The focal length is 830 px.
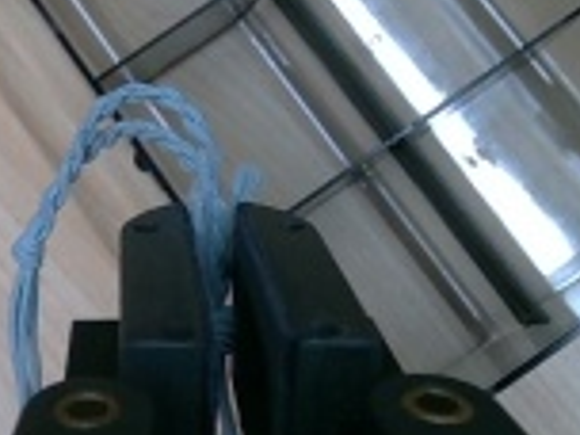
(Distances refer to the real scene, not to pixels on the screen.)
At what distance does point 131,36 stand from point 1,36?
4.0 cm

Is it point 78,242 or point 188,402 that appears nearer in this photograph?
point 188,402

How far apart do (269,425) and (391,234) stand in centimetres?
17.0

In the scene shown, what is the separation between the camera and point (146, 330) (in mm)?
76

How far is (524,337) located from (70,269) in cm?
12.8

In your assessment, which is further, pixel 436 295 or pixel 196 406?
pixel 436 295

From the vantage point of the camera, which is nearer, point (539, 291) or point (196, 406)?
point (196, 406)

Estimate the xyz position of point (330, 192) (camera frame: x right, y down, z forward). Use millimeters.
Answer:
(10, -7, 246)

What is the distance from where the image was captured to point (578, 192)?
0.25 meters

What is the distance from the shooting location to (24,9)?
24.6 cm

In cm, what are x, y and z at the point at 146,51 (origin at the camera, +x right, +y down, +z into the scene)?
(-3.9, -4.5, 22.4)

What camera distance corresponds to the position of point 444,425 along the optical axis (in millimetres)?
70

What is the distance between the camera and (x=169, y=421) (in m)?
0.07

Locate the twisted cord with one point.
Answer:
[204,215]

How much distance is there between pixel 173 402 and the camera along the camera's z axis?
75 mm

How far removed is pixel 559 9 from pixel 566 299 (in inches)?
3.36

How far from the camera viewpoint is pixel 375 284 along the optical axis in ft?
0.80

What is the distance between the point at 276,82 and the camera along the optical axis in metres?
0.25
